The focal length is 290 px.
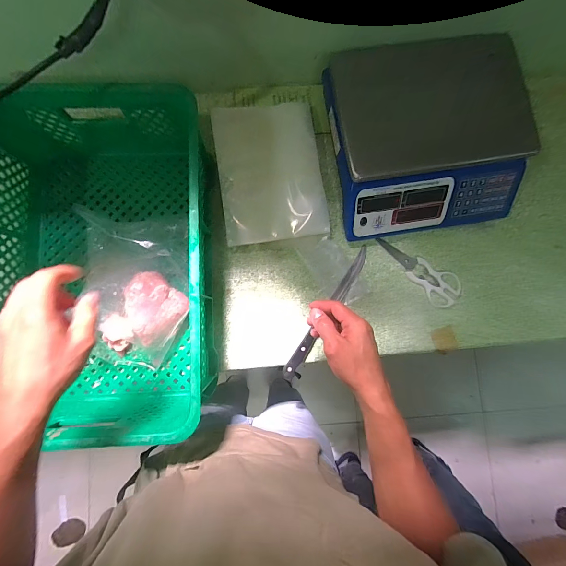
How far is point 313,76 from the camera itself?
0.61 m

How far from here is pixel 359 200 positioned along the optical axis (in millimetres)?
519

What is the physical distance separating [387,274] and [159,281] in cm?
43.5

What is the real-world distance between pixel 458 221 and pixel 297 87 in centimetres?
43.7

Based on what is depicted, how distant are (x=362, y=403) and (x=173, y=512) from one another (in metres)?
0.24

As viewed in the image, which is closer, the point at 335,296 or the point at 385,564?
the point at 385,564

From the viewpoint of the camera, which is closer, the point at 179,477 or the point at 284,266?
the point at 179,477

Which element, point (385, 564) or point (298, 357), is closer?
point (385, 564)

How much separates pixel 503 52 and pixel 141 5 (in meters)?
0.60

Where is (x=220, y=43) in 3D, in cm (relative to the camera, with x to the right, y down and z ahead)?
(-12.3, -47.0, 57.3)

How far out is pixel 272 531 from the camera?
273 millimetres

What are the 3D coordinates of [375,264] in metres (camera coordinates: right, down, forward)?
(0.188, -0.038, 0.589)

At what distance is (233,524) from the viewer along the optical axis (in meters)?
0.28

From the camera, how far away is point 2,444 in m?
0.25

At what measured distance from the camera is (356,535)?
290mm

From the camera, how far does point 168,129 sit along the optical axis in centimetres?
52.2

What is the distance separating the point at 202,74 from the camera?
23.81 inches

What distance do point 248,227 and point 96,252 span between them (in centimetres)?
28.5

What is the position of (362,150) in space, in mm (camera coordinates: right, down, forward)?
(166, -275, 604)

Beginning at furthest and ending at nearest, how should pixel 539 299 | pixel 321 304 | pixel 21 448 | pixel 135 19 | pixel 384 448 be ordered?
pixel 539 299, pixel 135 19, pixel 321 304, pixel 384 448, pixel 21 448

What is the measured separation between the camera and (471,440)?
4.620ft

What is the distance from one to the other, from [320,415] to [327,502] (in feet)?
3.46

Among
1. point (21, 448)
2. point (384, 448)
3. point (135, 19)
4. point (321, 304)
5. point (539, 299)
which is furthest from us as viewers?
point (539, 299)
